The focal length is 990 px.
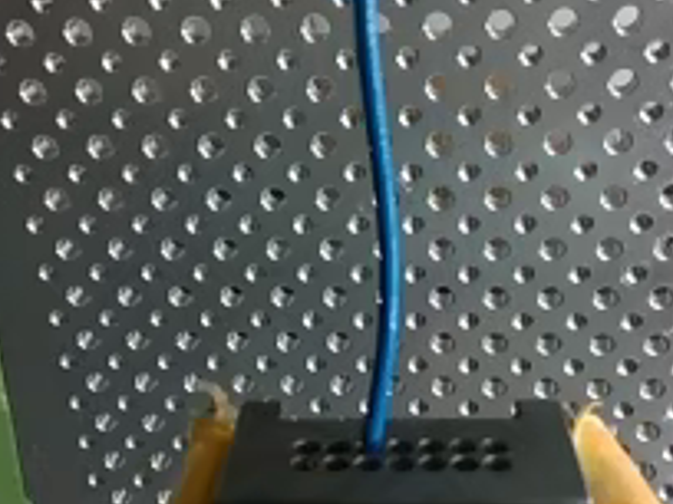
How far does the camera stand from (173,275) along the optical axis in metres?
0.379

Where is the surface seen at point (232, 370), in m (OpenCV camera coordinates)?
(-0.041, 0.047, 0.395)

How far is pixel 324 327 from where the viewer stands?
0.381 metres

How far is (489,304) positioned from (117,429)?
0.165 m

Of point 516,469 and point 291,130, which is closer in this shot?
point 516,469

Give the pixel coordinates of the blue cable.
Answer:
(381,189)

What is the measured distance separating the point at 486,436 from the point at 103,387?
30.7cm

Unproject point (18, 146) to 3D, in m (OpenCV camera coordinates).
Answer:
(-0.113, -0.037, 0.363)

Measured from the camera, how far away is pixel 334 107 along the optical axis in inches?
13.46

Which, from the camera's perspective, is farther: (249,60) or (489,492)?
(249,60)

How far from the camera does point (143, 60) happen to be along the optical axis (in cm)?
34.3

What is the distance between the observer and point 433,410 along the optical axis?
1.286 feet

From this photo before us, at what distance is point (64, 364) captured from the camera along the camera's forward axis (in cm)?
40.4

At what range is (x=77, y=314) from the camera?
0.392m

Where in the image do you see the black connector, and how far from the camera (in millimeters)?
(407,495), 113 millimeters

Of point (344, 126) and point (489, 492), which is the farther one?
point (344, 126)

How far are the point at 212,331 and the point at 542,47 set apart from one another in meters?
0.163

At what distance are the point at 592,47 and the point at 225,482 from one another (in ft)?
0.814

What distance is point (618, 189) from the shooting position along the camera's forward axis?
0.344 metres
